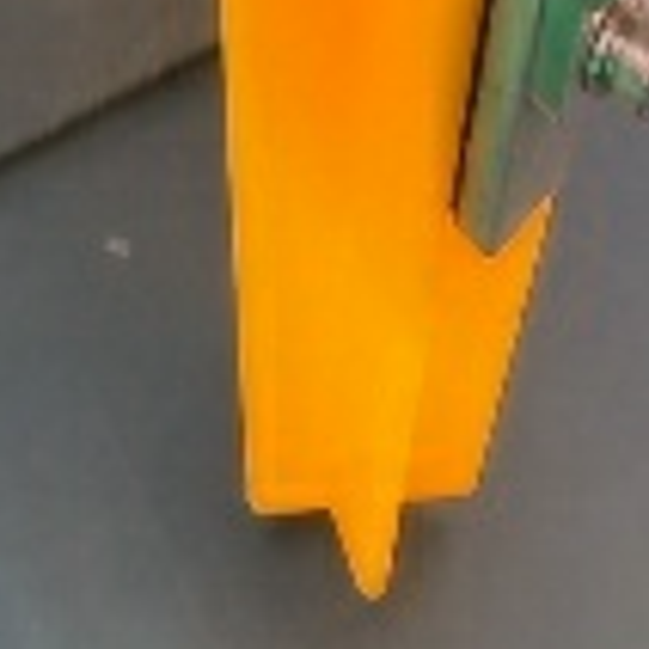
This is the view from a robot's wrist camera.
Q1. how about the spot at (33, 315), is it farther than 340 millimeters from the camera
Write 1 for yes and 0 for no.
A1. 0

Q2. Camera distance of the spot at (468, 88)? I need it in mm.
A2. 148 millimeters

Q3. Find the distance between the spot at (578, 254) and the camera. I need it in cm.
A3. 28.6 centimeters

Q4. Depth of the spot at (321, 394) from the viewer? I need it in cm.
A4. 20.1 centimeters

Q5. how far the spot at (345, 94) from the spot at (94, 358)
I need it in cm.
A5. 12.2 centimeters

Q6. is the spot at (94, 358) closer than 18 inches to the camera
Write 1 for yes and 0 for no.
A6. 1

